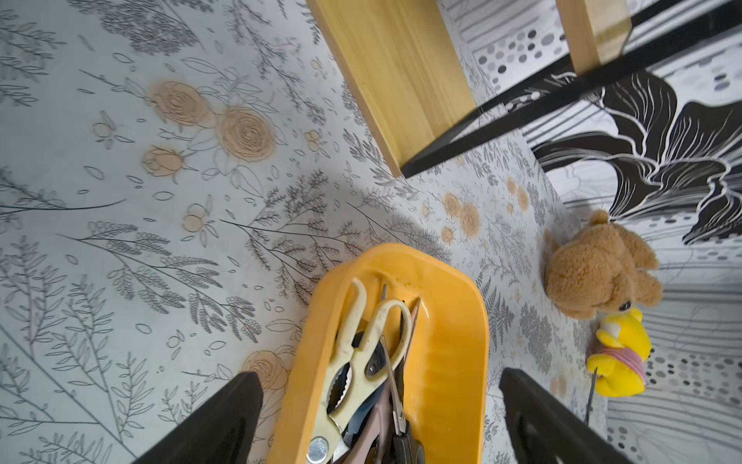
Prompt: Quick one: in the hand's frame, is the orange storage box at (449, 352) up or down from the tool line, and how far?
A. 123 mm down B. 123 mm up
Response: A

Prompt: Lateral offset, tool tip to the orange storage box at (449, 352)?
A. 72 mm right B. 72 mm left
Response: A

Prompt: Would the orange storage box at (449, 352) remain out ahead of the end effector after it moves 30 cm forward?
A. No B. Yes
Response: A

